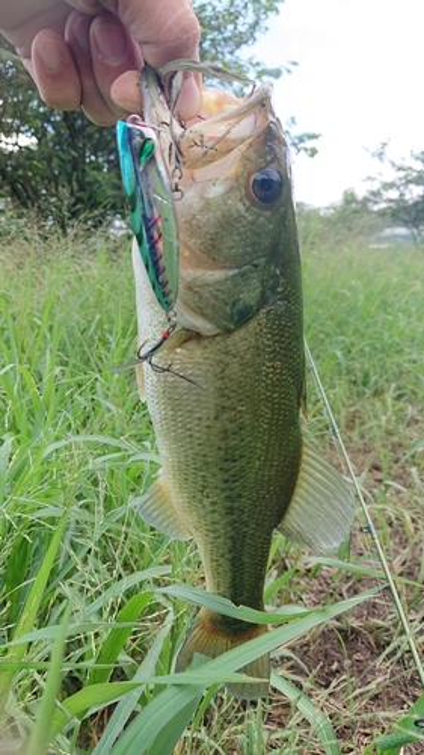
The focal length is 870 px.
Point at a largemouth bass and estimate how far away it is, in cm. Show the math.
Pixel: (233, 363)
Opposite edges: (215, 91), (246, 698)
Span in the image = √((246 - 215)² + (698 - 91)²) = 608 px
Physical span ≈ 31.5 cm
Distance = focal length × physical span / span in the image = 870 × 31.5 / 608 = 45.1 cm
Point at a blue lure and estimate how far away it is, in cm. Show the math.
Pixel: (150, 206)
Opposite edges: (132, 115), (171, 308)
Span in the image = √((171 - 132)² + (308 - 115)²) = 197 px
Physical span ≈ 8.8 cm
Distance = focal length × physical span / span in the image = 870 × 8.8 / 197 = 38.9 cm
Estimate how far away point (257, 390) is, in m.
0.451
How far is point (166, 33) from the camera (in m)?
0.493
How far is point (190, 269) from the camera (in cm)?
44.3
